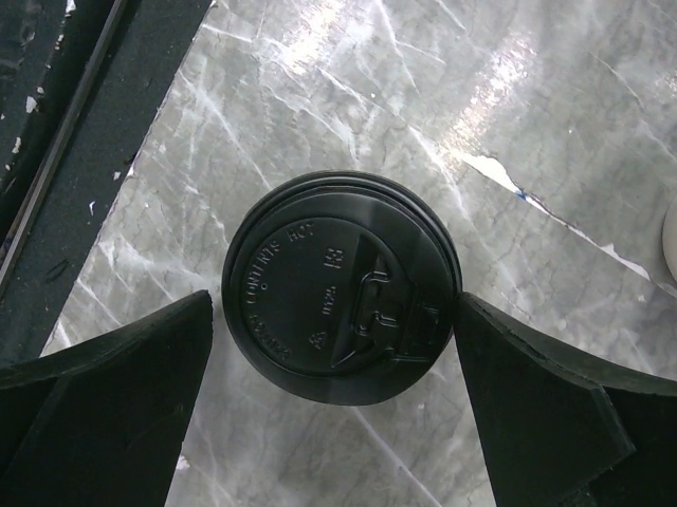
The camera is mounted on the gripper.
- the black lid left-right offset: 0.4 cm to the right
